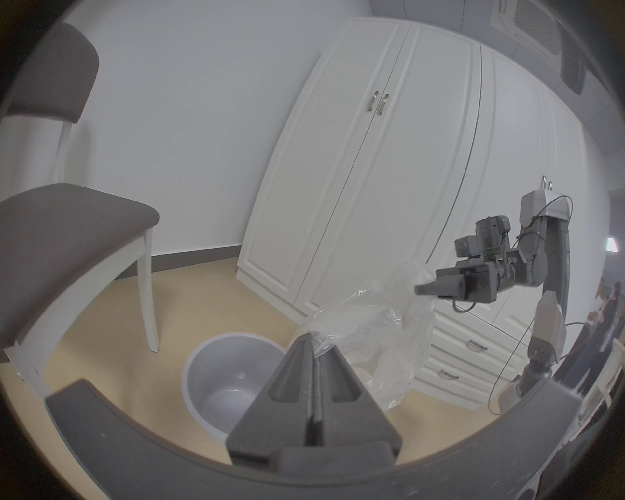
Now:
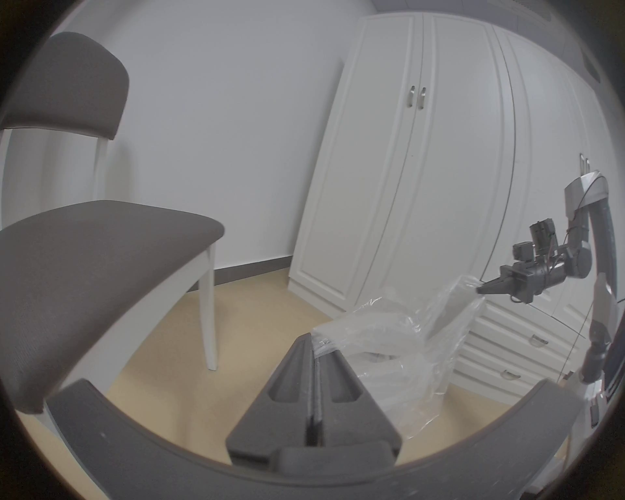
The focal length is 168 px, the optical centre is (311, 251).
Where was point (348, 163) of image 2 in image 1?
[301, 159]
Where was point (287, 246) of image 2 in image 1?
[237, 236]
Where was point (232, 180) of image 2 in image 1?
[186, 165]
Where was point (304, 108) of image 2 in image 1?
[271, 99]
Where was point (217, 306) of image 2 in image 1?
[163, 291]
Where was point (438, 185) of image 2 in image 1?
[383, 189]
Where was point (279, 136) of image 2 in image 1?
[240, 125]
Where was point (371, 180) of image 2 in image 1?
[320, 178]
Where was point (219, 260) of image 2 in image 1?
[168, 245]
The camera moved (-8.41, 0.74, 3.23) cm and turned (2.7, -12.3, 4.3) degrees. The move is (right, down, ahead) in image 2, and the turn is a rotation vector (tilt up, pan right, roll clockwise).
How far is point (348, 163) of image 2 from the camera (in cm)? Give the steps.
Match in image 1: (301, 159)
Lens distortion: too large to triangulate
Depth ≈ 66.9 cm
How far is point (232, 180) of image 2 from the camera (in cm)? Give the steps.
Match in image 1: (186, 165)
Lens distortion: too large to triangulate
Depth ≈ 67.1 cm
